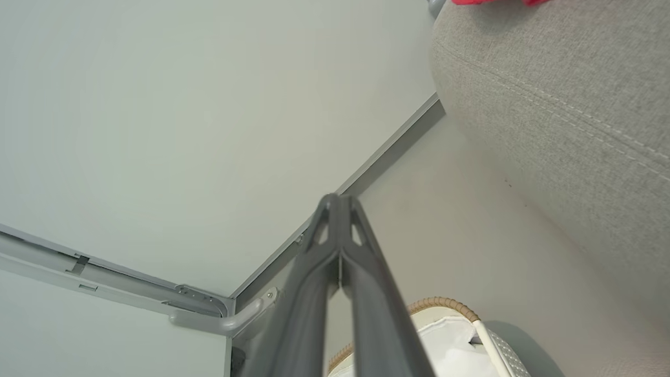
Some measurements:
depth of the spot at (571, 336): 41 cm
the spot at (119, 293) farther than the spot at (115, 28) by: 23 cm
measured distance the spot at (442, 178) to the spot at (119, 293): 85 cm
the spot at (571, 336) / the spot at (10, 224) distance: 117 cm
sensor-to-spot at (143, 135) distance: 67 cm
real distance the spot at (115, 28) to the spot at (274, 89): 30 cm
